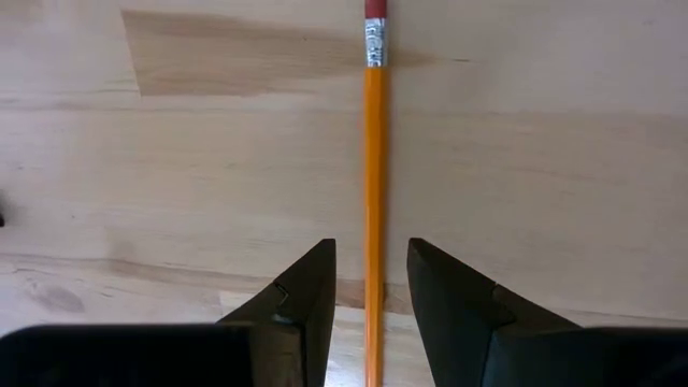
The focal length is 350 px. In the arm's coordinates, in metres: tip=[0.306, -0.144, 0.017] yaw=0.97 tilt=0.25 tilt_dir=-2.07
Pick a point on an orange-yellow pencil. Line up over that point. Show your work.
Orange-yellow pencil: pixel (374, 161)
Going straight down, the gripper lands at: (393, 212)
Gap right in the image ≈ -0.008 m
Gap up in the image ≈ 0.022 m
Image right, in the arm's axes = (cos(yaw), sin(yaw)) = (cos(0.97), sin(0.97)) = (0.565, 0.825)
Image up, in the arm's axes = (-sin(yaw), cos(yaw)) = (-0.825, 0.565)
Move = gap right × image right + gap up × image up = -0.008 × (0.565, 0.825) + 0.022 × (-0.825, 0.565) = (-0.023, 0.006) m
New position = tip + move = (0.306, -0.144) + (-0.023, 0.006) = (0.283, -0.138) m
Length of the move = √((-0.023)² + 0.006²) = 0.024 m
Lined up already (within 0.02 m)? 0.024 ≥ 0.02, so no
